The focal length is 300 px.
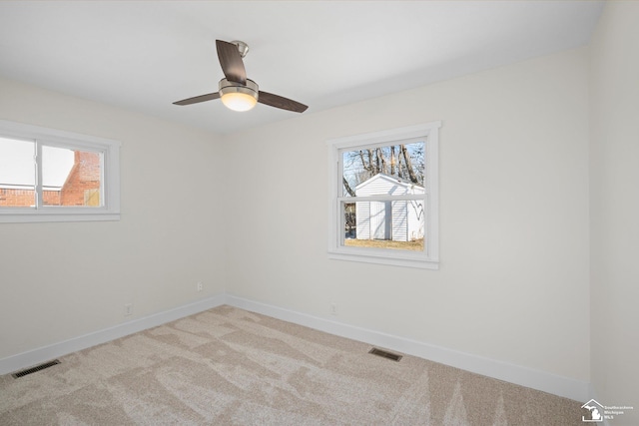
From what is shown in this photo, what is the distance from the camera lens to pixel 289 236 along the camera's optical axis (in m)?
3.85

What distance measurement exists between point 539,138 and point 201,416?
321cm

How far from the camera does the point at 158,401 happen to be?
2227 mm

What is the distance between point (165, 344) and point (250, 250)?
60.2 inches

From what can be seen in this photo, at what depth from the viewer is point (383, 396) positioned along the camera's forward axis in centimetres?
228

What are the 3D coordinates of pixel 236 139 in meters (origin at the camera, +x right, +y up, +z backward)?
(-1.22, 1.08, -4.41)

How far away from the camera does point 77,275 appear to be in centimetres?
309

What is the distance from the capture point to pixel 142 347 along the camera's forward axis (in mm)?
3090

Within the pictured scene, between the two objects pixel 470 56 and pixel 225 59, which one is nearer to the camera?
pixel 225 59

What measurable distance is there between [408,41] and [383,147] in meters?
1.23

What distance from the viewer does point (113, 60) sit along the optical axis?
2336mm

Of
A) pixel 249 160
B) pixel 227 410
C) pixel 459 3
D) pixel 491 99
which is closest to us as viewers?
pixel 459 3

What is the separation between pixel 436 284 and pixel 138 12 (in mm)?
3031

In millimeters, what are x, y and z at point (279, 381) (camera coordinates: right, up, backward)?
(-333, -1390, -2477)

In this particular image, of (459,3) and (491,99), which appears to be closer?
(459,3)

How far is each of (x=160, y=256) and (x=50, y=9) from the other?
2744 millimetres

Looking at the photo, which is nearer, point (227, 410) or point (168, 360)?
point (227, 410)

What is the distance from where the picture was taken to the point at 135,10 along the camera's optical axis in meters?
1.76

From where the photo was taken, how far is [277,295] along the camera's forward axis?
396cm

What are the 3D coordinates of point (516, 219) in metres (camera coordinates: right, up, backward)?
(1.58, -0.06, -2.41)

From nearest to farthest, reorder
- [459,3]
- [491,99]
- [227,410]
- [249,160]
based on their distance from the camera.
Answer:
[459,3] → [227,410] → [491,99] → [249,160]

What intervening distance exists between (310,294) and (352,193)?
1.34m

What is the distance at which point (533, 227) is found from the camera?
234 centimetres
